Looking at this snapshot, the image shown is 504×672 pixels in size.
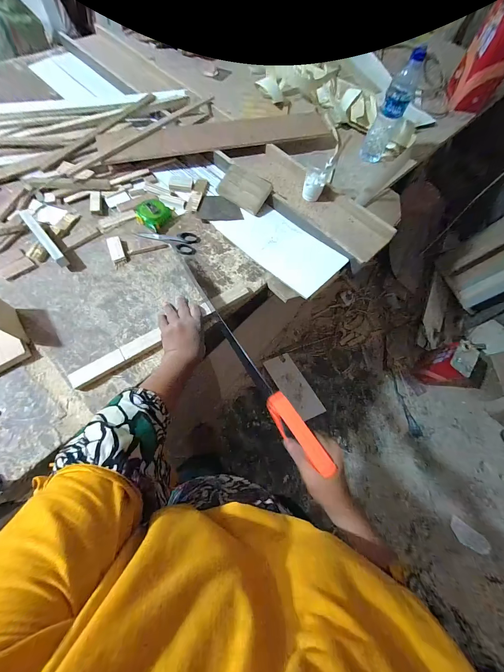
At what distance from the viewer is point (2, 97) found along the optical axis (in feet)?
2.497

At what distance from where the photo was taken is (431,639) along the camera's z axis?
0.191 meters

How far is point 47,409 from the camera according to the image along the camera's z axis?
44.2 cm

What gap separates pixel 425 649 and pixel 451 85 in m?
1.554

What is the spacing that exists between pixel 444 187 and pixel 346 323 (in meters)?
0.945

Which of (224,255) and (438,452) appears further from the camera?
(438,452)

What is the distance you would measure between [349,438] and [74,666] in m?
1.314

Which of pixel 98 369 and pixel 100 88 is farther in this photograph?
pixel 100 88

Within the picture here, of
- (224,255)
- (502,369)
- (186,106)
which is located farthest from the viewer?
(502,369)

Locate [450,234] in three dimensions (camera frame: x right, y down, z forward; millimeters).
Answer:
(1236, -634, 1586)

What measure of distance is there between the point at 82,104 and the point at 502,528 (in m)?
2.282

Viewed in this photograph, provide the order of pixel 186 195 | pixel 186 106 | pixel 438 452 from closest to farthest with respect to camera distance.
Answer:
1. pixel 186 195
2. pixel 186 106
3. pixel 438 452

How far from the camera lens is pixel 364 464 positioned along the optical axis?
47.67 inches

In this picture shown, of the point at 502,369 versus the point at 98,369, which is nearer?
the point at 98,369

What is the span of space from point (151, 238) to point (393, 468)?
1.388 meters

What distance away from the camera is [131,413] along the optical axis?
32.5cm

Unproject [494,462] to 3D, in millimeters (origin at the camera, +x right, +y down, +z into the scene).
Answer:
(1179, 615, 1241)

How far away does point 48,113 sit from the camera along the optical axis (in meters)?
0.737

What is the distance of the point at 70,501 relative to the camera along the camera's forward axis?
0.690 ft

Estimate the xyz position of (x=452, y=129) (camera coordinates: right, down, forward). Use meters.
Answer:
(0.722, -0.741, 0.916)

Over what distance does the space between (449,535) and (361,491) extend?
15.60 inches

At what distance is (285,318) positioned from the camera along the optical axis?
1.436m

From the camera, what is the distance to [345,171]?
0.792m
